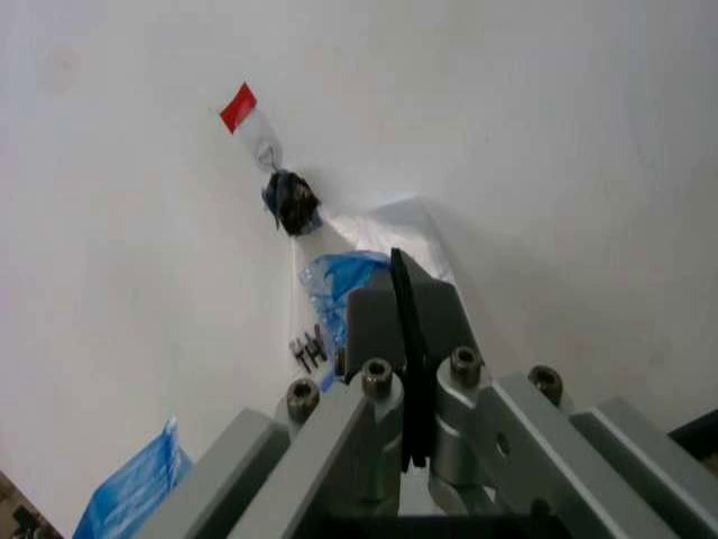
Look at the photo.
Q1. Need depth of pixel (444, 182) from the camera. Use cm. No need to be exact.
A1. That's 46 cm.

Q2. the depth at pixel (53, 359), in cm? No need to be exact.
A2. Looks like 64 cm.

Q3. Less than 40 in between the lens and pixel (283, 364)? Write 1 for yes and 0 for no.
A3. 1

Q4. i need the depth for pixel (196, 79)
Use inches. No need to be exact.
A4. Depth: 18 in.

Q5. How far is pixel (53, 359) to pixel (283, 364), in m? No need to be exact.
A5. Close to 0.43 m.

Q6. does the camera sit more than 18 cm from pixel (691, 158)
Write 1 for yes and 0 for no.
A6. 1

